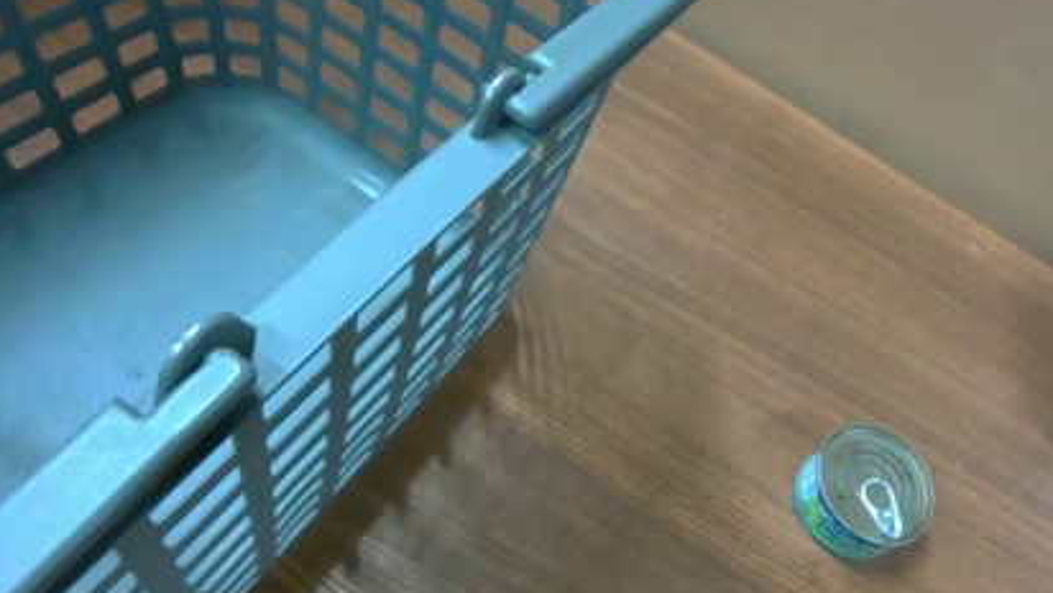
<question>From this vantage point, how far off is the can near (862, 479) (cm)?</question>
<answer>The range from the camera to the can near (862, 479) is 48.3 cm.</answer>
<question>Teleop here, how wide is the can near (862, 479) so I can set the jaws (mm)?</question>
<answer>The can near (862, 479) is roughly 71 mm across.</answer>
